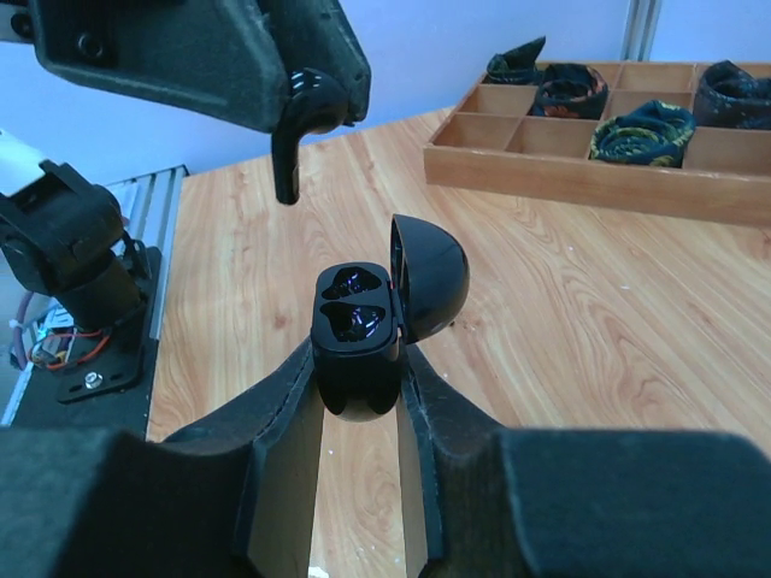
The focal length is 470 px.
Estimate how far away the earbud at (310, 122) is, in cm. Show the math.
True span ≈ 3.1 cm
Edges: (284, 204), (326, 73)
Apparent span = √((326 - 284)² + (204 - 73)²) = 138 px
Distance from the camera = focal length × true span / apparent span = 470 × 3.1 / 138 = 10.6 cm
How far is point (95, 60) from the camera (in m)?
0.126
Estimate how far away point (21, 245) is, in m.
0.349
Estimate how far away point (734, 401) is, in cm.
30.8
